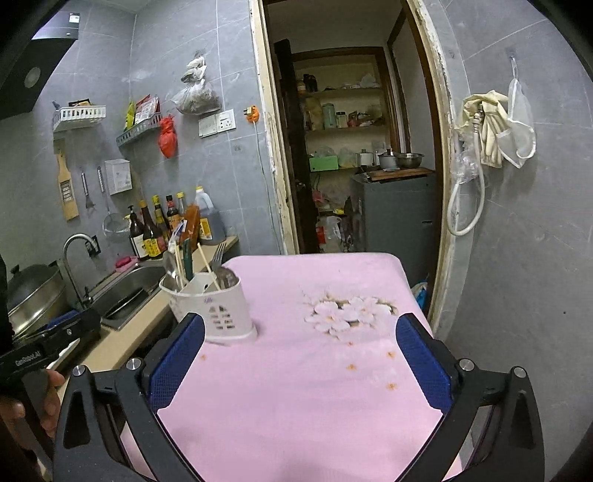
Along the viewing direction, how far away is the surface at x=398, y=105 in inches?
approx. 60.8 inches
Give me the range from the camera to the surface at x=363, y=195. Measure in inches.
approx. 47.4 inches
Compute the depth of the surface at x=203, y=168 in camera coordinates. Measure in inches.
approx. 35.1 inches
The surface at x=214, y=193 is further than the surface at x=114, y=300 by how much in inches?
approx. 10.0 inches
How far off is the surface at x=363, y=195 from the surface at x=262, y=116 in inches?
approx. 27.4 inches
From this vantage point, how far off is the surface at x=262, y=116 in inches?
approx. 30.5 inches
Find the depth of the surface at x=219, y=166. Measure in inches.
approx. 34.6 inches
